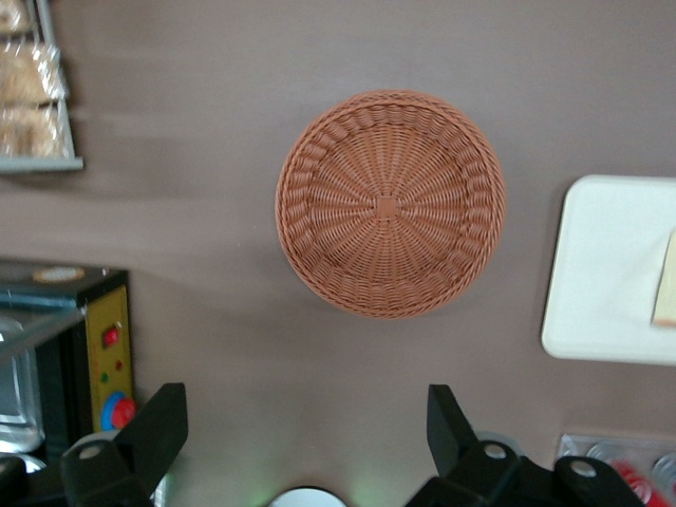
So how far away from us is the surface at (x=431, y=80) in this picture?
Roughly 21.1 inches from the viewpoint.
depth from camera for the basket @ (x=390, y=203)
I'd estimate 22.1 inches.
